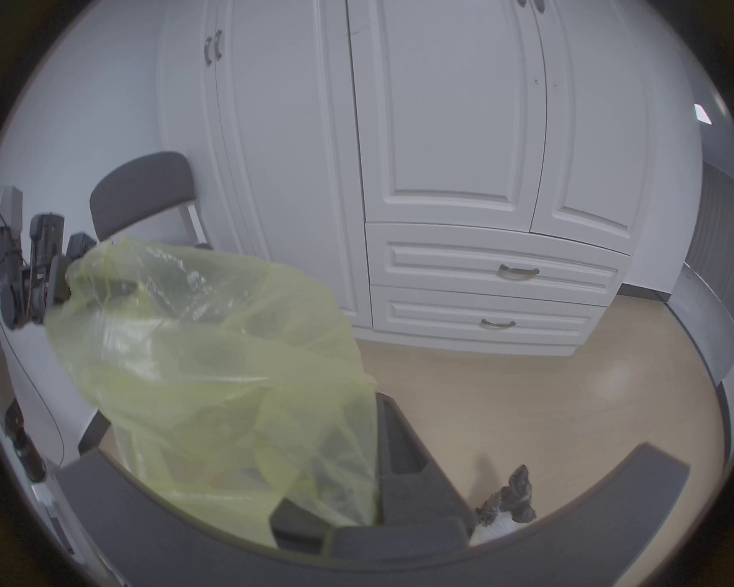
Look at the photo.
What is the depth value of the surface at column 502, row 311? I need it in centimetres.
50.6

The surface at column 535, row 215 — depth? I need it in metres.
0.341

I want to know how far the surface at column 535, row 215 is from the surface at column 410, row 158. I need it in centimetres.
30.5

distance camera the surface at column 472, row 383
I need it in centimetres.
54.8

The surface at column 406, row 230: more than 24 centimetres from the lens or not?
Yep

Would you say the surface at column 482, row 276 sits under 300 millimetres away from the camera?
Nope

